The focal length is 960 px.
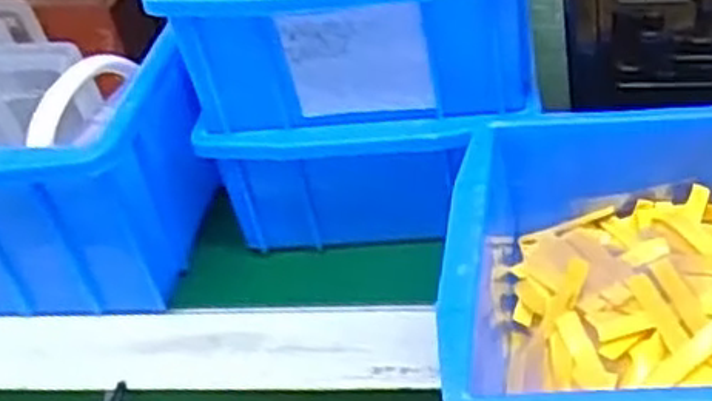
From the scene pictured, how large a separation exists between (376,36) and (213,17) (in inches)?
2.18

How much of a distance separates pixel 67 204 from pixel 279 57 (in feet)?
0.30

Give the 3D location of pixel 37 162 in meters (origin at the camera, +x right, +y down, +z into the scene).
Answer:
(-0.105, -0.013, 0.346)

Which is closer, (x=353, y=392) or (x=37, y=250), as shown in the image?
(x=353, y=392)

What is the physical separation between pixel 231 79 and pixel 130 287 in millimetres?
93

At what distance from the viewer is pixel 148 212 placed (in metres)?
0.38

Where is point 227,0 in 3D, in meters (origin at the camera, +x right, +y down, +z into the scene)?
(-0.042, -0.067, 0.335)

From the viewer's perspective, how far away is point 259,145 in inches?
14.76

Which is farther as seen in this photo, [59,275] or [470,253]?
[59,275]

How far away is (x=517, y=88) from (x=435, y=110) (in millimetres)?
31

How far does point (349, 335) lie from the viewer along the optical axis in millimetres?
369

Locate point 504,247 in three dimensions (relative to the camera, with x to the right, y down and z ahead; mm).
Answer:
(55, 17, 354)

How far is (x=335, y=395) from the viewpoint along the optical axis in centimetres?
34.2

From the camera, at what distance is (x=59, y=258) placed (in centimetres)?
38.4

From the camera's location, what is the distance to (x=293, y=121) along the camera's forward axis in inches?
14.50

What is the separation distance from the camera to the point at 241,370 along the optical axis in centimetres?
35.9

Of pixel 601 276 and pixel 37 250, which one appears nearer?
pixel 601 276

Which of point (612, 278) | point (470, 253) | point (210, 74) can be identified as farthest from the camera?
point (210, 74)

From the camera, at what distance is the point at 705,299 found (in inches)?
11.93

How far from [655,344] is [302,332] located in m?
0.14

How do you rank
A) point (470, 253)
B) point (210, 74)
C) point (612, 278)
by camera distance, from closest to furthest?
point (470, 253) → point (612, 278) → point (210, 74)

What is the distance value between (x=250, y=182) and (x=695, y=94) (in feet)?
0.57

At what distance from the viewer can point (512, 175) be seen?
35.2 cm
